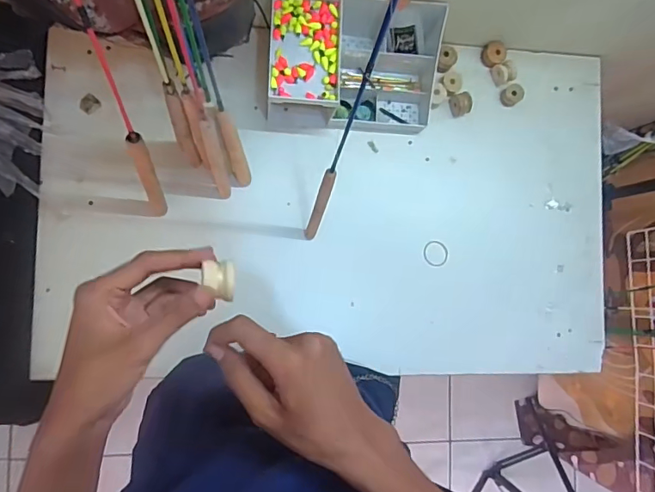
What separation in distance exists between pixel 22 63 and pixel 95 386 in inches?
20.10

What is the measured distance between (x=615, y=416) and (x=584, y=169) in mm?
712

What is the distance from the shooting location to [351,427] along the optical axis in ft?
1.149

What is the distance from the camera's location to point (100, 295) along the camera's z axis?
33.6cm

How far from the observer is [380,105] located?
0.703 meters

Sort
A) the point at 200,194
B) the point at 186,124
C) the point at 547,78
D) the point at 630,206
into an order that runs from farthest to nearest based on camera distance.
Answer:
the point at 630,206 → the point at 547,78 → the point at 200,194 → the point at 186,124

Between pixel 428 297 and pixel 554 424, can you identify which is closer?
pixel 428 297

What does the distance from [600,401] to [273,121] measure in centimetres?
104.5

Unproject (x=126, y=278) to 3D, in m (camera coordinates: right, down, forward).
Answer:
(-0.145, 0.023, 0.348)

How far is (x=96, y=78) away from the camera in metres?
0.655

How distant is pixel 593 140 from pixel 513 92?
0.151 metres

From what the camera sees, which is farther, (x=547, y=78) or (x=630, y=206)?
(x=630, y=206)

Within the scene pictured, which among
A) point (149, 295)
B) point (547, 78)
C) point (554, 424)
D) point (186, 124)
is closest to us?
point (149, 295)

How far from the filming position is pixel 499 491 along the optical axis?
1391 mm

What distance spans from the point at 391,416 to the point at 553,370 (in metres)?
0.262

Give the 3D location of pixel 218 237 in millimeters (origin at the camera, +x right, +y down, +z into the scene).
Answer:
(-154, -12, 683)

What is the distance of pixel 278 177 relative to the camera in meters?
0.674

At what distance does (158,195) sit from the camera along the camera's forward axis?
610 mm

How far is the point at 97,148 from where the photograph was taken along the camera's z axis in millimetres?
660

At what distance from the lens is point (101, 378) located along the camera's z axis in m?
0.317

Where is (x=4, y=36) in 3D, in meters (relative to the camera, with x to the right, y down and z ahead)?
(-0.411, -0.267, 0.613)

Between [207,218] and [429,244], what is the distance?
0.323 meters
